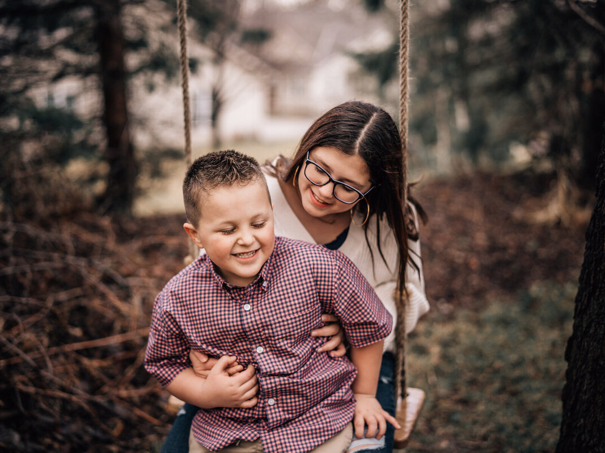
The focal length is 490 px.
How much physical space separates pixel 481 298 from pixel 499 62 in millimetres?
3958

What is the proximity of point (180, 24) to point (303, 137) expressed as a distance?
70 centimetres

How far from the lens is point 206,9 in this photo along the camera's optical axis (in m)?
6.95

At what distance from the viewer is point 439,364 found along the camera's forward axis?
149 inches

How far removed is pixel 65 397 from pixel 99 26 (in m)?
4.18

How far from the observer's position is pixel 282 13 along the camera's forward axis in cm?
1632

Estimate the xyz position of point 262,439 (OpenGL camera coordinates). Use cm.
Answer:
(-14, -73, -167)

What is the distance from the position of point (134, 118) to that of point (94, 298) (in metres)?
3.21

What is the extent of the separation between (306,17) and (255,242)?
26.7 m

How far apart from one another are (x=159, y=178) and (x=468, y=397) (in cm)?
463

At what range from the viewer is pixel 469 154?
380 inches

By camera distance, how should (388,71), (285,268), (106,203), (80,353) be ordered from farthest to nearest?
(388,71)
(106,203)
(80,353)
(285,268)

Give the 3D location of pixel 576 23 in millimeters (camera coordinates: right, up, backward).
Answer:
(3026, 2242, -5382)

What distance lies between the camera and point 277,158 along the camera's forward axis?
220 cm

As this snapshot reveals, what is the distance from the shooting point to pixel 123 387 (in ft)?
10.1

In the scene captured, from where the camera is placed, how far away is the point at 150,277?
13.4 feet

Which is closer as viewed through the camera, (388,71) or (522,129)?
(522,129)

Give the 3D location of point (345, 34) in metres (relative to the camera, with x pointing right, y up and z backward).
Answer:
(2.22, 9.91, -25.10)

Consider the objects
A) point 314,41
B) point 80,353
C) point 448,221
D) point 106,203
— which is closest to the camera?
point 80,353

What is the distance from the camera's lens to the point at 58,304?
11.0ft

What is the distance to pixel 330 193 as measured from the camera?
1.82 meters

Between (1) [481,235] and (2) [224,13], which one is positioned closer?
(1) [481,235]
